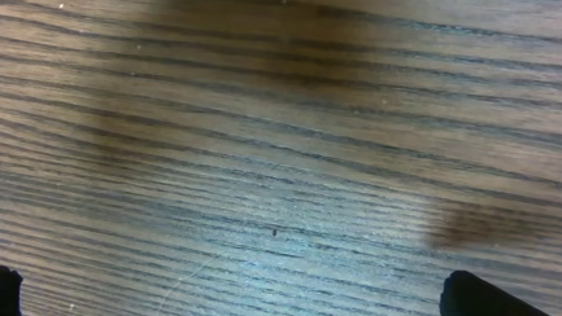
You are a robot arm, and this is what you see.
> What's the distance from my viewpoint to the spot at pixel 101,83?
about 10.9 centimeters
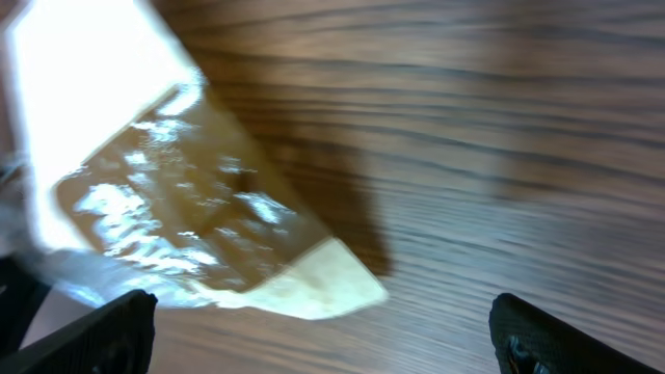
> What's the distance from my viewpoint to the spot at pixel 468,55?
about 9.8 centimeters
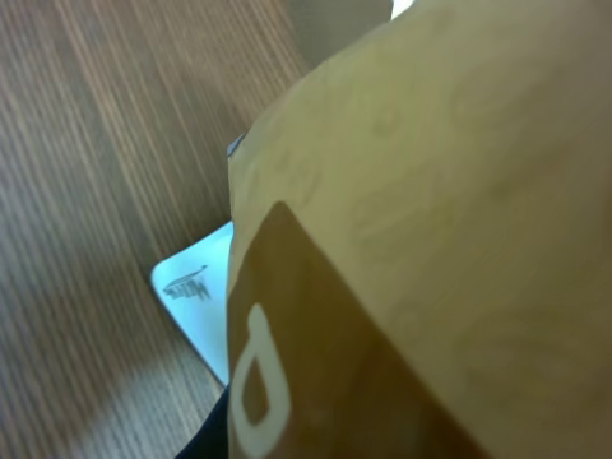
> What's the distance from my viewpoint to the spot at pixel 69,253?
about 19.0 centimeters
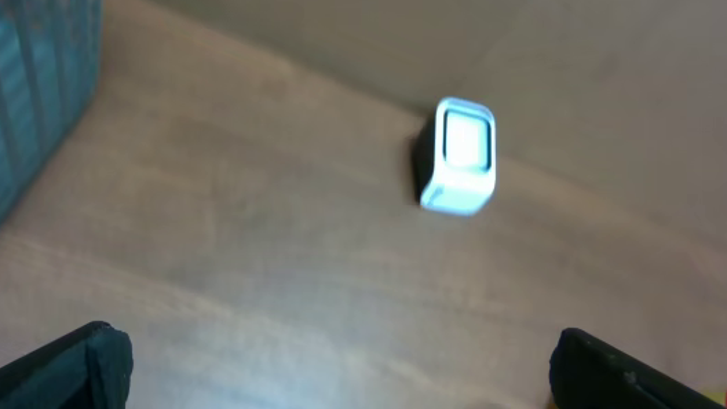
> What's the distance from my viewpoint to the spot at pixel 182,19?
about 60.4 centimeters
